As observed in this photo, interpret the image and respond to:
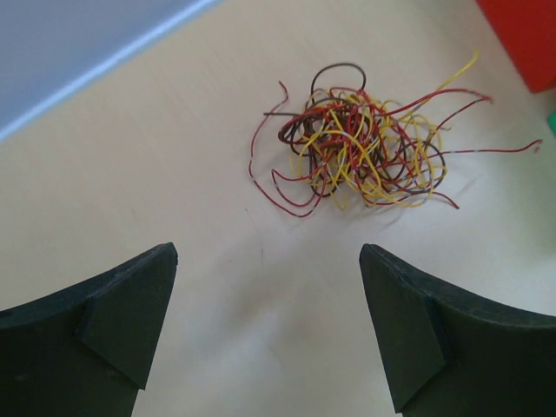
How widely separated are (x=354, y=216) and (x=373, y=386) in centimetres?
11.2

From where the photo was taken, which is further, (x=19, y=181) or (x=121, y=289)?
(x=19, y=181)

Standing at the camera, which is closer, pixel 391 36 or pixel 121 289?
pixel 121 289

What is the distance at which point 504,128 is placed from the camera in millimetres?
243

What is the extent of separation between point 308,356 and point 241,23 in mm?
259

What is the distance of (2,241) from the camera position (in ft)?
0.835

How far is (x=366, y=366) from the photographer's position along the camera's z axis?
221mm

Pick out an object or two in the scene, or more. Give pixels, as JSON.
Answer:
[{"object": "cables", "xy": [360, 148]}]

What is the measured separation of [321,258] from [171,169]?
129 mm

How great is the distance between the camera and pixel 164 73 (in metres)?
0.271

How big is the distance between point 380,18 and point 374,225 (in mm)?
165

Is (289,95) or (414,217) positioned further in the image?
(289,95)

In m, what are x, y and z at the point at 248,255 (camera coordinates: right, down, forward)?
(-0.023, 0.030, 0.239)

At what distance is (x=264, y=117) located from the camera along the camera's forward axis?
257mm

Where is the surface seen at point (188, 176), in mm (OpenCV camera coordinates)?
(-68, -27, 253)

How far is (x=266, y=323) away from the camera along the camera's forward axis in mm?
230

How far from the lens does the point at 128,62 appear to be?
0.275 m

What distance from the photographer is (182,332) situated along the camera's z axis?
0.233m
